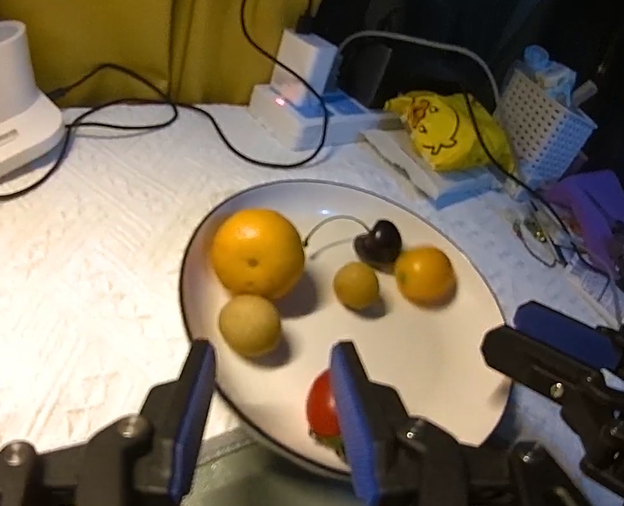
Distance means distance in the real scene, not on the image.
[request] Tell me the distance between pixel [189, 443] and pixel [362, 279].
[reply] 136mm.
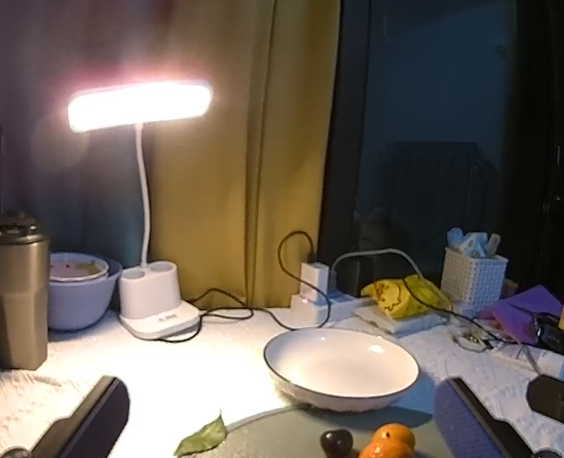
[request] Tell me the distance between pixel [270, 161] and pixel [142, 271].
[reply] 249mm.
